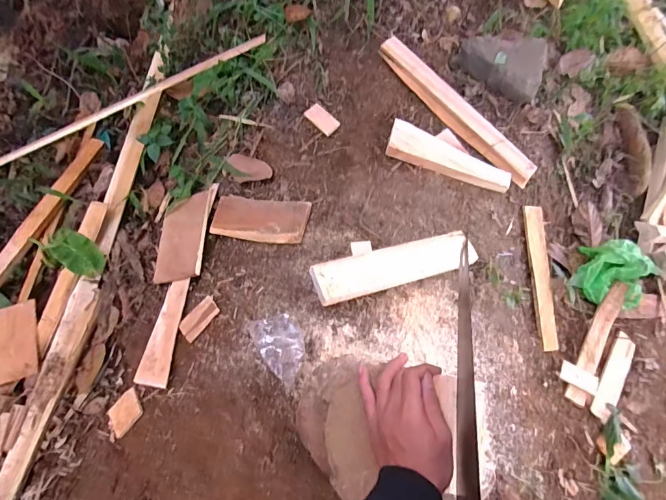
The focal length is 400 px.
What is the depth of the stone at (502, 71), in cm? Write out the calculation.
Endpoints: (454, 61), (546, 61)
Real size ≈ 19.1 cm
Size in the image = 546 - 454 = 92 px
Distance = focal length · real size / size in the image = 400 · 19.1 / 92 = 83.0 cm
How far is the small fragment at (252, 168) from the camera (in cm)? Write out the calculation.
Endpoints: (231, 174), (272, 169)
Real size ≈ 8.2 cm
Size in the image = √((272 - 231)² + (174 - 169)²) = 41 px
Distance = focal length · real size / size in the image = 400 · 8.2 / 41 = 80.0 cm
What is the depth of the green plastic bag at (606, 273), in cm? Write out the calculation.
Endpoints: (572, 274), (660, 274)
Real size ≈ 18.9 cm
Size in the image = 660 - 572 = 88 px
Distance = focal length · real size / size in the image = 400 · 18.9 / 88 = 85.9 cm
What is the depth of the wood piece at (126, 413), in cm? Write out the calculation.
Endpoints: (133, 387), (115, 438)
Real size ≈ 9.1 cm
Size in the image = √((133 - 115)² + (438 - 387)²) = 54 px
Distance = focal length · real size / size in the image = 400 · 9.1 / 54 = 67.4 cm
